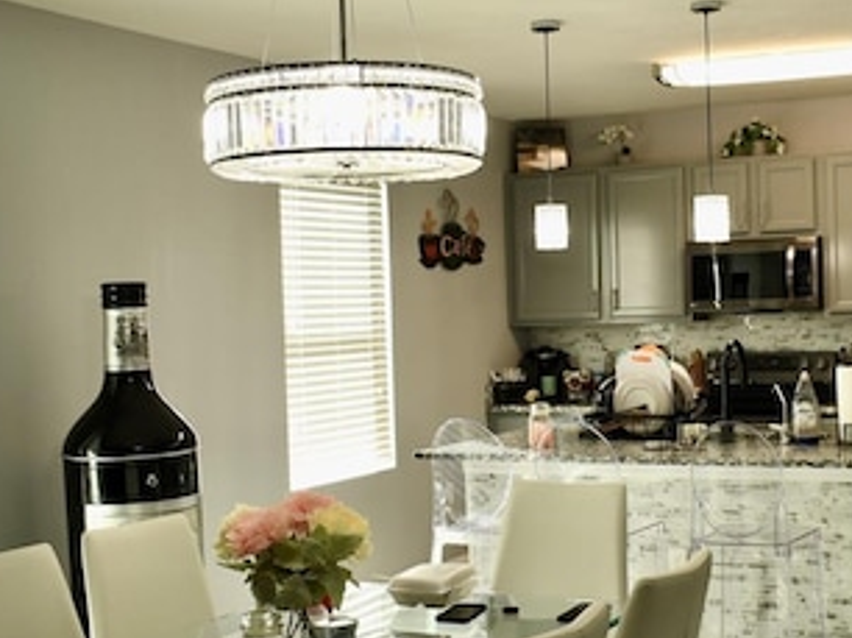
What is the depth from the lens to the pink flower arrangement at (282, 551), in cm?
296.5
